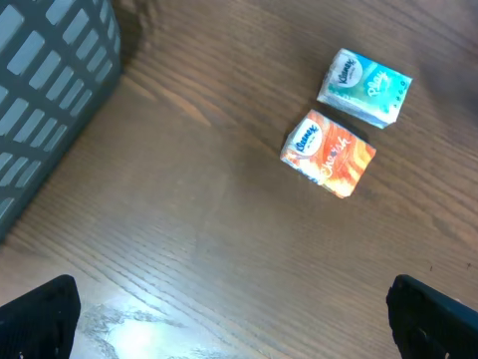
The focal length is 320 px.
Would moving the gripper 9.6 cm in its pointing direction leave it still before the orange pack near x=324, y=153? yes
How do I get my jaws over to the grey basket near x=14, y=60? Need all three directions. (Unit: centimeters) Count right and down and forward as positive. [-11.9, -5.4, +11.7]
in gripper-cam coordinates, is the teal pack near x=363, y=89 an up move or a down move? up
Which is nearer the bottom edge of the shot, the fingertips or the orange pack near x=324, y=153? the fingertips
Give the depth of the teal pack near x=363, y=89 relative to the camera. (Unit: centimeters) 30.6
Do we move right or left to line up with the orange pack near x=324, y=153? right
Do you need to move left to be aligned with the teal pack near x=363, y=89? no
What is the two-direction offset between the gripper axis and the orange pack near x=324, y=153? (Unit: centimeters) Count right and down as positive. [+8.7, +3.7]
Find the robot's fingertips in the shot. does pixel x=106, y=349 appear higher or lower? lower
